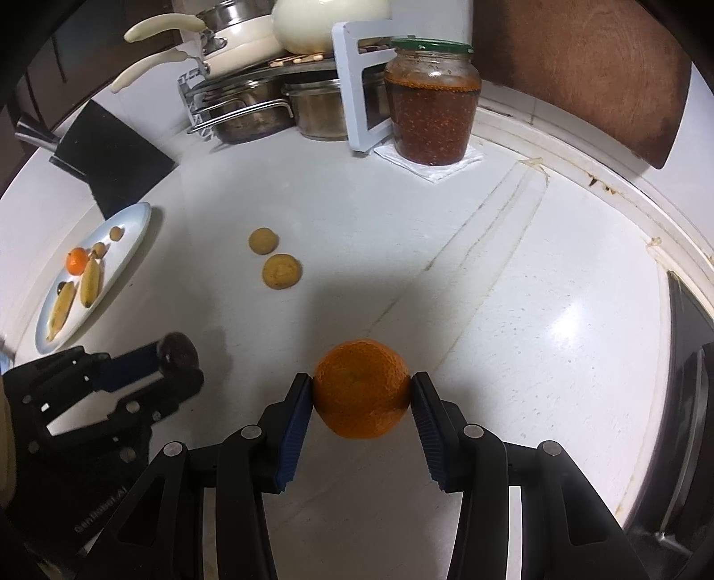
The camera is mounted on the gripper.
(1) Dragging the pale plate at column 132, row 218 to the right in the image: away from the centre or toward the centre?
Solution: toward the centre
(2) From which side should air be blown at the pale plate at column 132, row 218 to move it away from the photo's middle, right or left?
Solution: right
